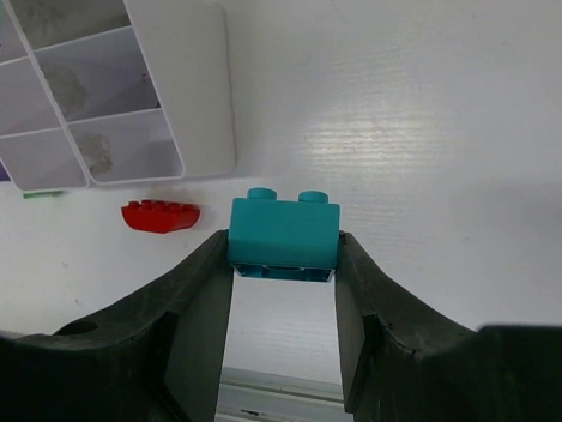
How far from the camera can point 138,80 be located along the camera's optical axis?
1.385ft

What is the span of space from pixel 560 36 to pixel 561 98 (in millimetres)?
39

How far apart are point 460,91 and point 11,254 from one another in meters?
0.511

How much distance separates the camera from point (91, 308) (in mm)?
501

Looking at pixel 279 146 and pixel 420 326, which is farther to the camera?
pixel 279 146

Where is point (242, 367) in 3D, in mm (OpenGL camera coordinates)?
(-33, -136, -422)

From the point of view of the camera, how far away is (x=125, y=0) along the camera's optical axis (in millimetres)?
282

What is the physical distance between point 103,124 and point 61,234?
19.6cm

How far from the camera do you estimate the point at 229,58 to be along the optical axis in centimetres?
39.1

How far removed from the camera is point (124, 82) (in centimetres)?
40.7

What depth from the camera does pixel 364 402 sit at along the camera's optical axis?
7.6 centimetres

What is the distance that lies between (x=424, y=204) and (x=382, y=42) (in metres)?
0.121

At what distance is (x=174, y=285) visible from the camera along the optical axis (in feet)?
0.327

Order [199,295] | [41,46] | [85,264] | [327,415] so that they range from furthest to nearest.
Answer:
[85,264] > [327,415] > [41,46] > [199,295]

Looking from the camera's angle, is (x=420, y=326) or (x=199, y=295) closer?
(x=420, y=326)

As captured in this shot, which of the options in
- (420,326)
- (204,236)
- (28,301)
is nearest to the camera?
(420,326)

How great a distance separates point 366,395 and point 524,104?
0.281 metres

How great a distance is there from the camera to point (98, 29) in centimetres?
38.1

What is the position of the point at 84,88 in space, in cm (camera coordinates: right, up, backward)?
(-15.5, 9.7, -37.1)

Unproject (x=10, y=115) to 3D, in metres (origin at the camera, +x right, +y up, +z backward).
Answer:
(-0.238, 0.084, -0.416)

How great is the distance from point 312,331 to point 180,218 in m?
0.144

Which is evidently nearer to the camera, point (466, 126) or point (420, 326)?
point (420, 326)

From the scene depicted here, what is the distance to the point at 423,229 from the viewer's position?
1.098 feet
